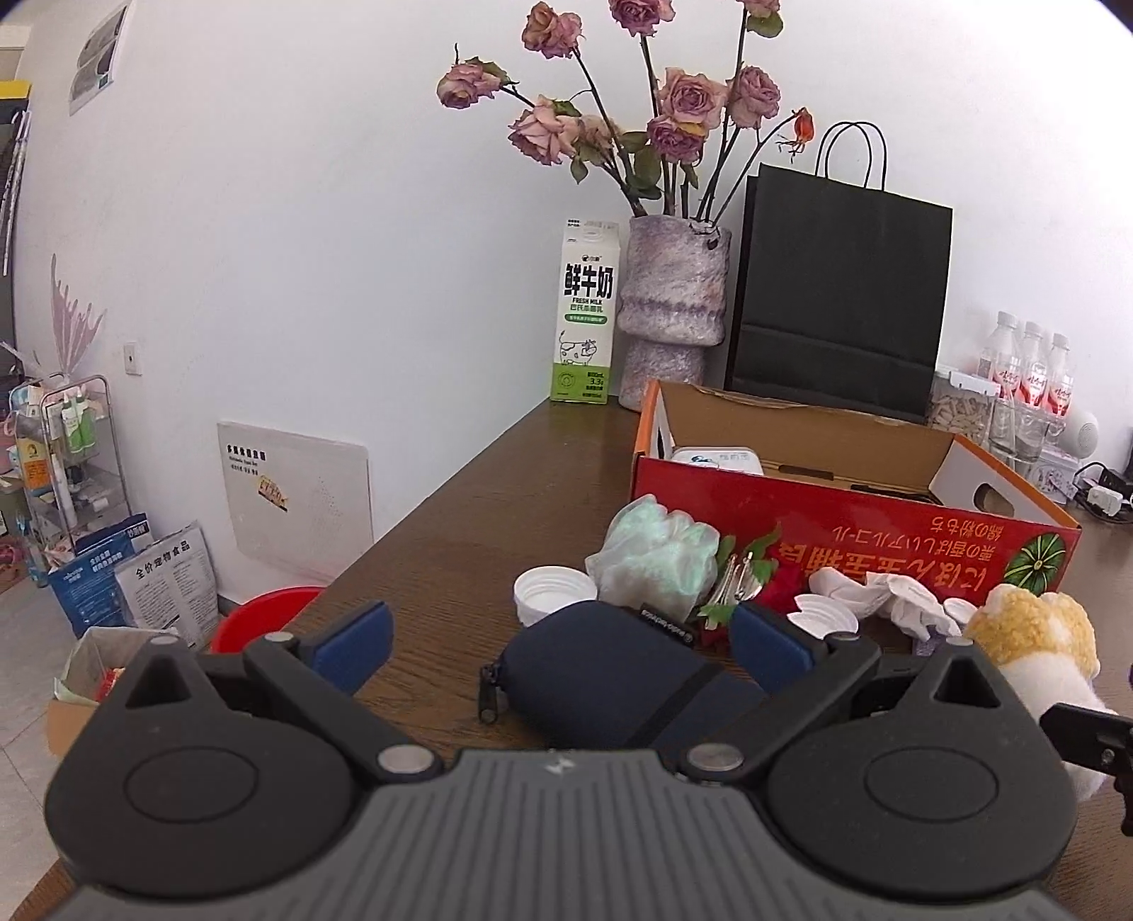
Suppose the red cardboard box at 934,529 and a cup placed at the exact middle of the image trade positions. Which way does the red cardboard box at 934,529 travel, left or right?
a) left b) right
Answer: a
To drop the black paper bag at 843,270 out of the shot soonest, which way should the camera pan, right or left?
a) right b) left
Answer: b
